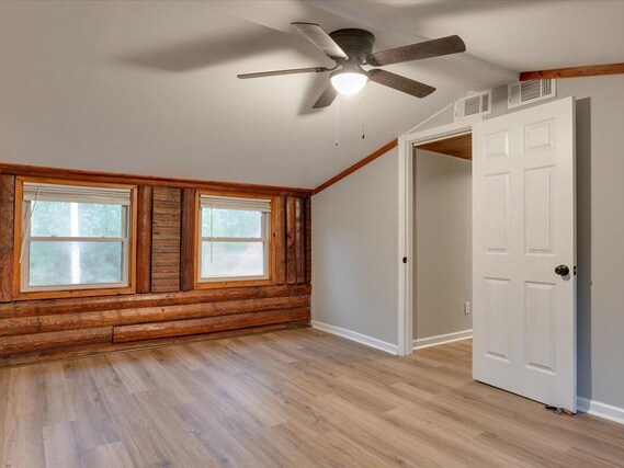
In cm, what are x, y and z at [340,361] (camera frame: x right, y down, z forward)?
(27, 122, 380)

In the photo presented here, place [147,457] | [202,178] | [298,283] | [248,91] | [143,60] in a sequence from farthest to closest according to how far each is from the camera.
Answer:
[298,283]
[202,178]
[248,91]
[143,60]
[147,457]

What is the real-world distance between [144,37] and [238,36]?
56cm

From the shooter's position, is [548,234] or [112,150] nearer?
[548,234]

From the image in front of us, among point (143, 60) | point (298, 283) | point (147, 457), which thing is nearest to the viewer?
point (147, 457)

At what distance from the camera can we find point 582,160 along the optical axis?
2.80 meters

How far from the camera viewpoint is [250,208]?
491 cm

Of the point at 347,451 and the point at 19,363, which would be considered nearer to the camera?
the point at 347,451

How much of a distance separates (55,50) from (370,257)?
334cm

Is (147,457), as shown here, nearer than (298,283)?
Yes

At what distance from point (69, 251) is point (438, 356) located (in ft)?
12.6

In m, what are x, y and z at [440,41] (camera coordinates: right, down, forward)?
(0.62, -0.94, 1.94)

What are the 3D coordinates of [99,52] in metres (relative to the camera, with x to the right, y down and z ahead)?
(-1.31, -1.12, 2.38)

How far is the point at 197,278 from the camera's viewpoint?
4.52 metres

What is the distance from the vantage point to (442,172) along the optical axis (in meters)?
4.60

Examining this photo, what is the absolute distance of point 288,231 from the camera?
5160mm

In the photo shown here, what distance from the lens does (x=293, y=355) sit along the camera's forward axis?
3961mm

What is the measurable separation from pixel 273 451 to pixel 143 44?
249cm

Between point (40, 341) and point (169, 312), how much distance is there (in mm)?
1195

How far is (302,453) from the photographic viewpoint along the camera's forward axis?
7.02 feet

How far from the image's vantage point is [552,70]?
292 cm

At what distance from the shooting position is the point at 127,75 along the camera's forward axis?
2.64 metres

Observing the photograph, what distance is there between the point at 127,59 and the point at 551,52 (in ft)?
8.94
